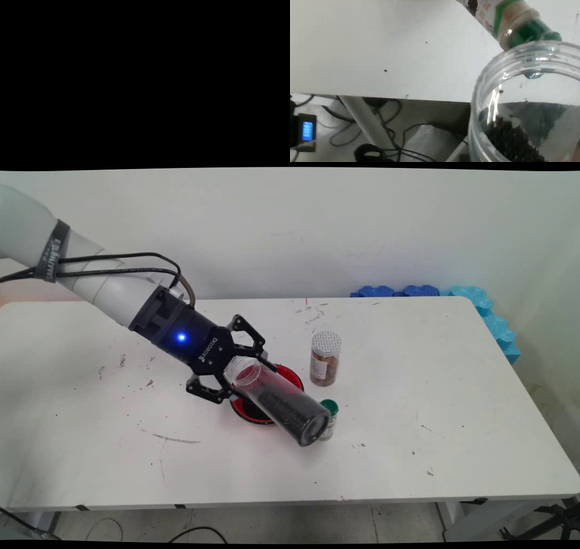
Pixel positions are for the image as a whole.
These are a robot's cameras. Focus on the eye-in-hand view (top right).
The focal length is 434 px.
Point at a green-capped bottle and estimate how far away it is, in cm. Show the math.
Pixel: (510, 11)
Opposite edges: (490, 33), (524, 1)
Span in pixels = √((524 - 490)² + (33 - 1)²) = 47 px
True span ≈ 3.4 cm
Distance from the camera = focal length · true span / span in pixels = 434 · 3.4 / 47 = 31.4 cm
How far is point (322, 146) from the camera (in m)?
1.32
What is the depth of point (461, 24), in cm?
40.4
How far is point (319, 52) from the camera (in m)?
0.33
